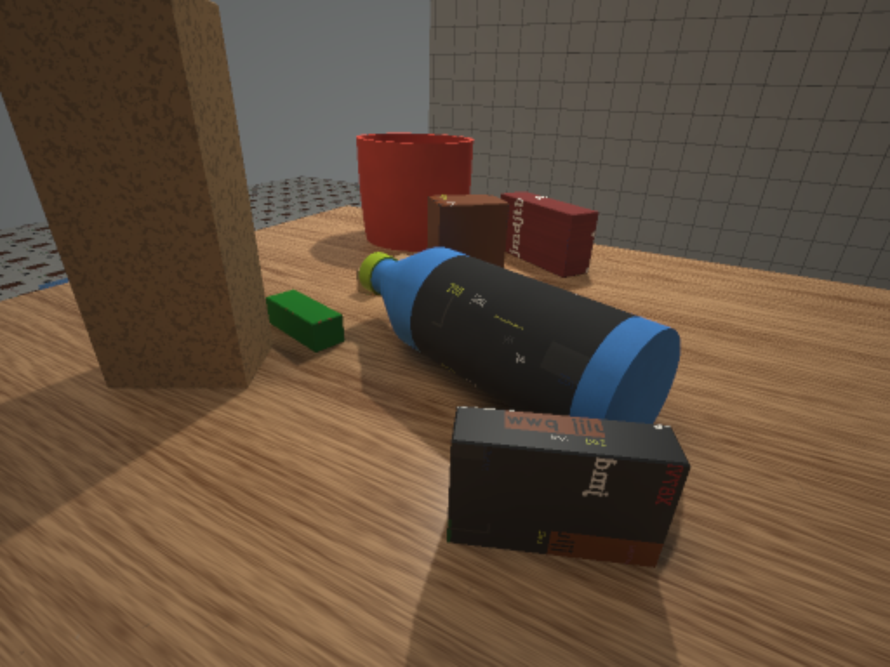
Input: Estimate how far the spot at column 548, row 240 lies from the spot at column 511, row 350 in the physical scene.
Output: 26.1 centimetres
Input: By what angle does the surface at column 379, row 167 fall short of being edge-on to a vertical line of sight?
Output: 1 degree
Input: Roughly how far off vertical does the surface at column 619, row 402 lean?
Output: 1 degree
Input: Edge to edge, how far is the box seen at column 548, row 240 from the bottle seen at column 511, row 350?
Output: 15.0 centimetres
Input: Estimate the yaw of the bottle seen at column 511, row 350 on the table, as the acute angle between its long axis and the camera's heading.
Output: 42 degrees
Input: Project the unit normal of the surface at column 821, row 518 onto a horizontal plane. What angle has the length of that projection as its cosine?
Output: 90 degrees
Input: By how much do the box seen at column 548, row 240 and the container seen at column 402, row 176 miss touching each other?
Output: 3.8 centimetres
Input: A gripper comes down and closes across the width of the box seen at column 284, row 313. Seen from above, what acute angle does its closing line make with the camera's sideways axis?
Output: 47 degrees
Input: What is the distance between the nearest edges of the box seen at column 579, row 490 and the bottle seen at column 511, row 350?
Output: 1.5 centimetres
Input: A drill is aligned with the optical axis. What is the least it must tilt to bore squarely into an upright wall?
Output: 27 degrees
